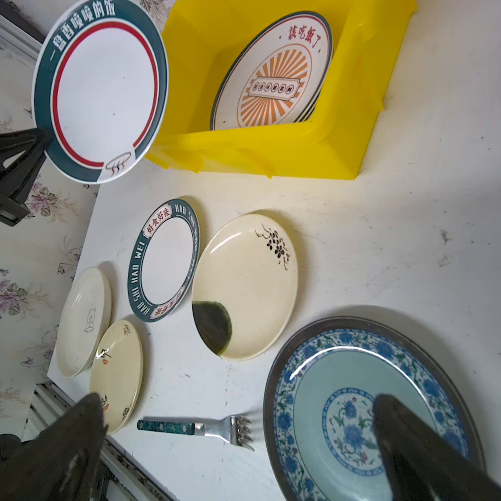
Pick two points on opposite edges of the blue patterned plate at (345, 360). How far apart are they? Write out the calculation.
True size ≈ 14.9 cm
Edge pixels: (266, 440), (449, 379)
Size in the image = √((449 - 266)² + (440 - 379)²) = 193 px
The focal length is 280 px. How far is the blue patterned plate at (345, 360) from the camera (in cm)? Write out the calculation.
Distance from the camera = focal length × true size / size in the image = 280 × 14.9 / 193 = 21.6 cm
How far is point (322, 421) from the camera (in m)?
0.232
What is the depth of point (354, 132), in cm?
23.7
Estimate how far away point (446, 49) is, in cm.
24.6
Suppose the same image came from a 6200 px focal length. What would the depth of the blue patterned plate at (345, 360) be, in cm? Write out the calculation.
Distance from the camera = focal length × true size / size in the image = 6200 × 14.9 / 193 = 478.7 cm
